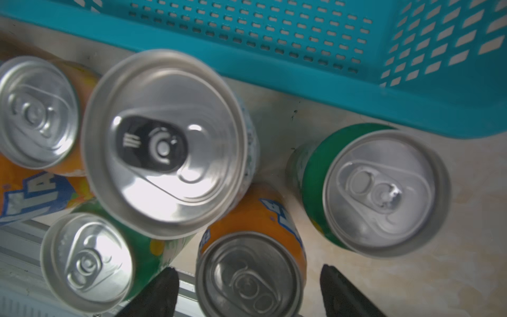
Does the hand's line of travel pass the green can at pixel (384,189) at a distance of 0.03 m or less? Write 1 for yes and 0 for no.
0

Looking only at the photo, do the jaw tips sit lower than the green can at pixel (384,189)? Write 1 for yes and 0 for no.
1

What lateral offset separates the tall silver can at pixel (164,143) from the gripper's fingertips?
left: 0.028 m

